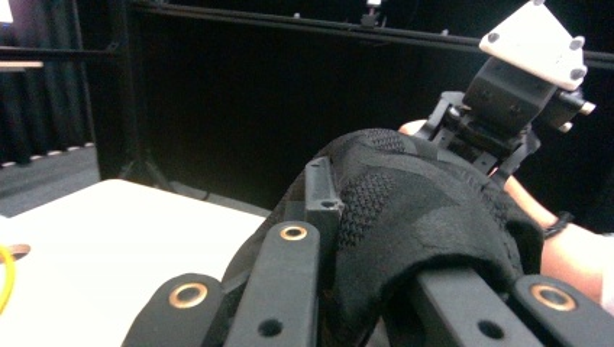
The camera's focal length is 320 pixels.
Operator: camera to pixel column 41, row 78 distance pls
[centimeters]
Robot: 195.8 centimeters.
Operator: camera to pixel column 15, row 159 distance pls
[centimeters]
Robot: 201.3 centimeters.
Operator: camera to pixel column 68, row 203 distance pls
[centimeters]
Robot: 55.6 centimeters.
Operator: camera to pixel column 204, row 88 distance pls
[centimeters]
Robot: 121.9 centimeters.
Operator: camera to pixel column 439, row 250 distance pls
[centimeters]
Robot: 6.2 centimeters.
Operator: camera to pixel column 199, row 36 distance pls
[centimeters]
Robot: 115.2 centimeters.
